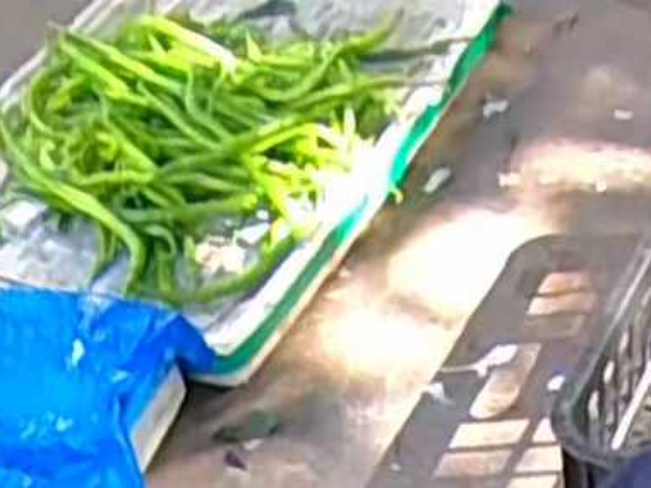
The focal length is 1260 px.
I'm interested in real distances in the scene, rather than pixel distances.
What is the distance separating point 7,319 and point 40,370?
58 millimetres

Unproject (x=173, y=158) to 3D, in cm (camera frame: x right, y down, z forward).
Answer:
(-13.9, -7.9, 120.3)

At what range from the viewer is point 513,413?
101.4 centimetres

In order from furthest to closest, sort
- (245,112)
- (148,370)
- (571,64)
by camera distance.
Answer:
(571,64)
(245,112)
(148,370)

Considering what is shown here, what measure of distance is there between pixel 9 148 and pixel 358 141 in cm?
33.4

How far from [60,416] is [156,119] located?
0.342m

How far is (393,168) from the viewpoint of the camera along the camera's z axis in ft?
4.013

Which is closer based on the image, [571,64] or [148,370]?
[148,370]

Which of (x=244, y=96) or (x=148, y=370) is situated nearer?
(x=148, y=370)

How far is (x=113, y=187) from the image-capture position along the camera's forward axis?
1.162 m

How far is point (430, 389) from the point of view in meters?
1.033

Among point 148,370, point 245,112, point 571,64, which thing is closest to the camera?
point 148,370

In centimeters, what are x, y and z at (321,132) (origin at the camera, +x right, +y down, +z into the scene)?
(-0.3, -10.4, 119.7)

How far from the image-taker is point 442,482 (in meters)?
0.970

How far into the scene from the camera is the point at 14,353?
1.036 meters

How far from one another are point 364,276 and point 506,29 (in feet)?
1.346

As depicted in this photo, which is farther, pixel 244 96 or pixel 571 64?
pixel 571 64

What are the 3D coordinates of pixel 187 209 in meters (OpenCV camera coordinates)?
(-0.122, -0.030, 1.159)

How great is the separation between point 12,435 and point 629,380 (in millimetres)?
485

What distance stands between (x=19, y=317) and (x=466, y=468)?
1.242ft

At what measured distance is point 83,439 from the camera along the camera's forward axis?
0.967 meters

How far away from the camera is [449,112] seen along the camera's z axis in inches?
51.77

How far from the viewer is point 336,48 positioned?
127.1 centimetres
